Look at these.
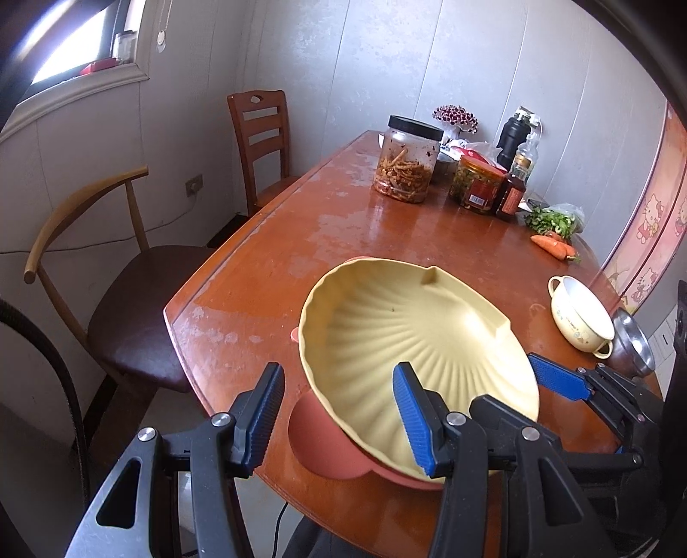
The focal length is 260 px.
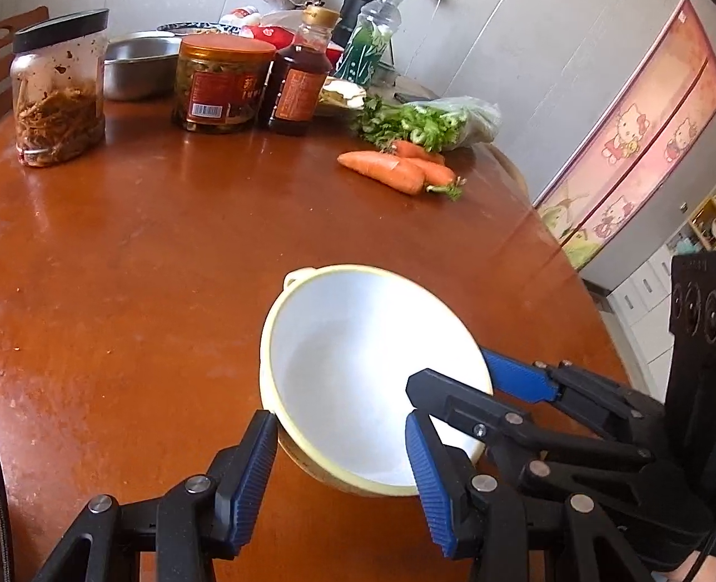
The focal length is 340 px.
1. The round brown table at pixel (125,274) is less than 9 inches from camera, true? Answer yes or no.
yes
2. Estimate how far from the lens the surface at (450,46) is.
35.9 inches
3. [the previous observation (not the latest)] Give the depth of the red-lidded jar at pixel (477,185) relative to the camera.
16.8 inches
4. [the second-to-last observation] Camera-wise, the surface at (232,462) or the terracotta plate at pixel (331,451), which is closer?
the surface at (232,462)
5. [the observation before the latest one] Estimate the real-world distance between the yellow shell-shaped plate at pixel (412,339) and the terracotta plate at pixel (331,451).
3.6 inches
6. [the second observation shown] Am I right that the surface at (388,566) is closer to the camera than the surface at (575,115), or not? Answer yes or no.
yes
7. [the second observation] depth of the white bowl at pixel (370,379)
6.8 inches
